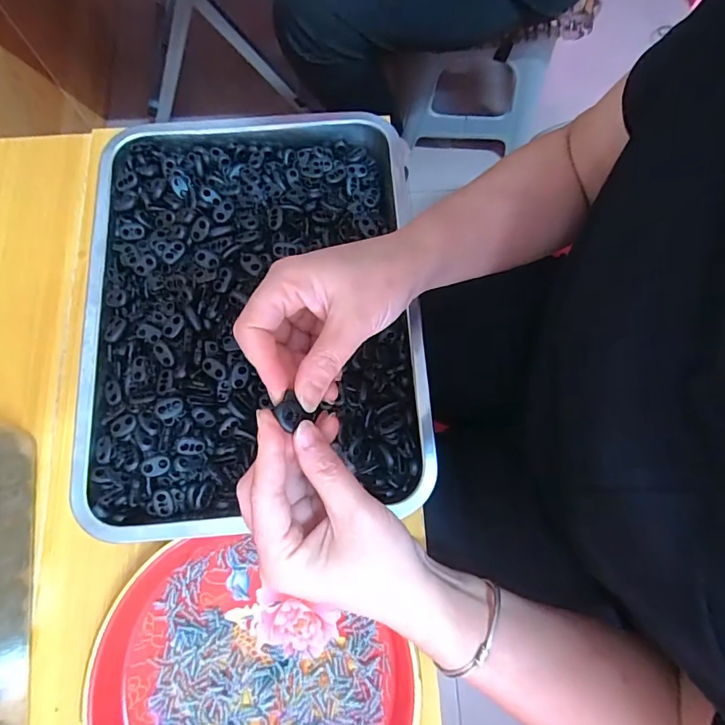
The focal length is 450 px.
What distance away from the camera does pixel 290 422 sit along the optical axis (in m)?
0.23

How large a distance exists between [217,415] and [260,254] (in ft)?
0.43

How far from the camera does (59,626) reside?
1.151 ft

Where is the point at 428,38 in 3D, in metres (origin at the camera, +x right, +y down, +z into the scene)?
(0.116, -0.568, 0.798)

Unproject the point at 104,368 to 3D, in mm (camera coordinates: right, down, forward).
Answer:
(-212, 5, 373)

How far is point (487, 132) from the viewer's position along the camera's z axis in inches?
44.42

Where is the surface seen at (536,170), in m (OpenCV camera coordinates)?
(0.129, -0.143, 0.337)

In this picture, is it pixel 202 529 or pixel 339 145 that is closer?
pixel 202 529

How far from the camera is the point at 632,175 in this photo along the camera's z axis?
0.32 metres

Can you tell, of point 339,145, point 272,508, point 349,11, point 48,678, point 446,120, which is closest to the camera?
point 272,508

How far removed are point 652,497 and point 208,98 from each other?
52.26 inches

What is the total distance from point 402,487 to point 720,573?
0.639 feet

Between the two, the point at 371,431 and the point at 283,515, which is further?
the point at 371,431

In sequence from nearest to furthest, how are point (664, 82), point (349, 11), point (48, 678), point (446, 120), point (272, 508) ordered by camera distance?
point (272, 508) < point (664, 82) < point (48, 678) < point (349, 11) < point (446, 120)

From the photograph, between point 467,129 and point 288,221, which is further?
point 467,129

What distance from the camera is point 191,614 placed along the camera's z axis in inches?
13.47

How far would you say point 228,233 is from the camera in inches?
14.46

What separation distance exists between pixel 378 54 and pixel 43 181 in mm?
598

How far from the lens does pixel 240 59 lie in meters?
1.06

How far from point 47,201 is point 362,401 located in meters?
0.39

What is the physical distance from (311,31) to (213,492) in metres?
0.68

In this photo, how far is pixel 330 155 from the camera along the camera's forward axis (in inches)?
17.32

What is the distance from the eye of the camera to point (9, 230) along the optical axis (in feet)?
1.48
